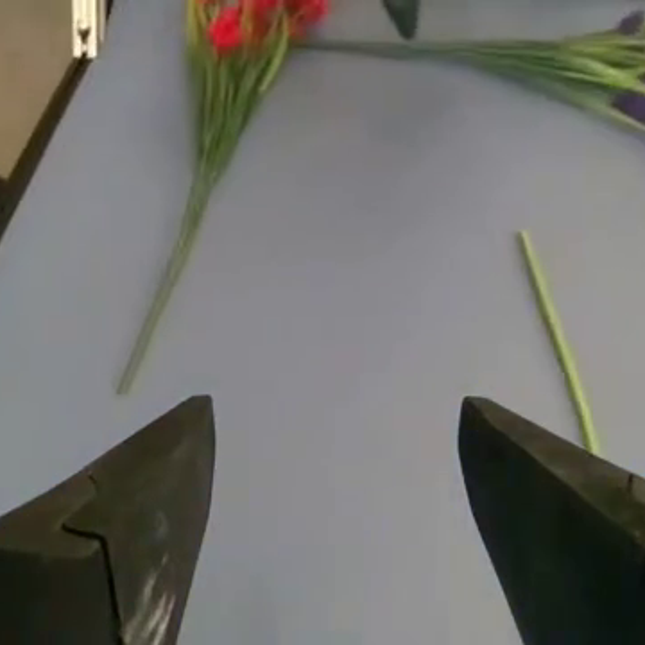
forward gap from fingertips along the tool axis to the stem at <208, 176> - 28.8 centimeters.
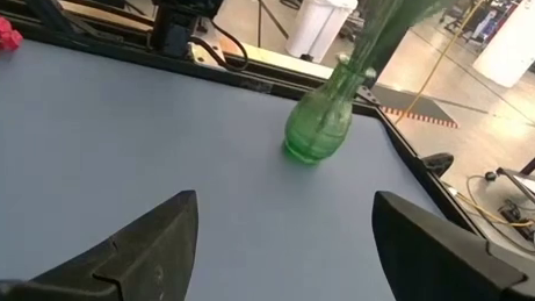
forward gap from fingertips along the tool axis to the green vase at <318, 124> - 32.0 centimeters.
